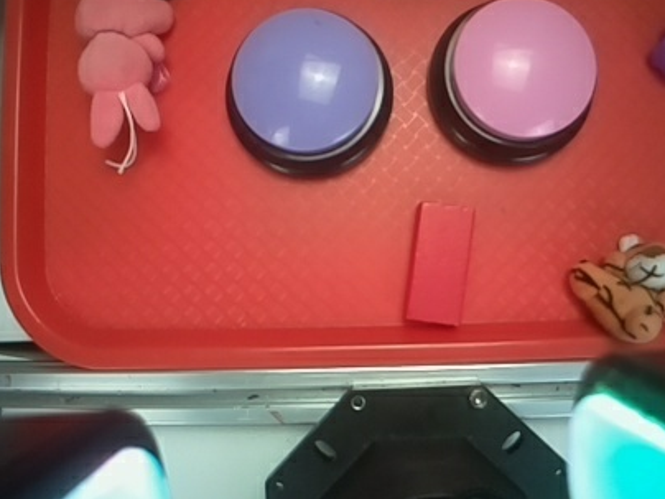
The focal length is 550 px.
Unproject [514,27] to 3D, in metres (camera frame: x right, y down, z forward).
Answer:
(0.088, -0.109, 0.257)

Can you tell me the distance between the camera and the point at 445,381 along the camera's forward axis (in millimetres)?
278

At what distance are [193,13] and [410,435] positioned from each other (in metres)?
0.25

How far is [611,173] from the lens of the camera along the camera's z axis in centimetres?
28.3

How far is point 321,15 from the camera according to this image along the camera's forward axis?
0.26 metres

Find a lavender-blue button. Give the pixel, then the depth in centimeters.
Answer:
(310,83), 25.9 centimeters

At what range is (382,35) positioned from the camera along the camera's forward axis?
0.960 feet

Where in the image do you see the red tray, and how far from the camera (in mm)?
(206,290), 293 mm

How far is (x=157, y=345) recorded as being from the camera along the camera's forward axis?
0.936ft

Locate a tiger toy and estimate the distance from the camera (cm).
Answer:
(634, 287), 25.9 cm

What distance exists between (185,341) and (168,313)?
0.064 feet

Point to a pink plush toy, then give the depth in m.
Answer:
[124, 48], 0.272 m

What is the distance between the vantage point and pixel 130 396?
0.960 ft

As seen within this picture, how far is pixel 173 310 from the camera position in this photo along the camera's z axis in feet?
0.96

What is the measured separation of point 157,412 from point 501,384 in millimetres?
182

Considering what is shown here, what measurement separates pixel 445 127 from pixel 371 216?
6.1 centimetres

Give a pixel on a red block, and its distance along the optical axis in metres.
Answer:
(441, 262), 0.276 metres

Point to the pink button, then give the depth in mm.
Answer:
[520, 69], 255 mm

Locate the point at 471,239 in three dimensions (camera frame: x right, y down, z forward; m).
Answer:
(0.072, -0.005, 0.278)

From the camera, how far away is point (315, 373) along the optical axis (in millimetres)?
286
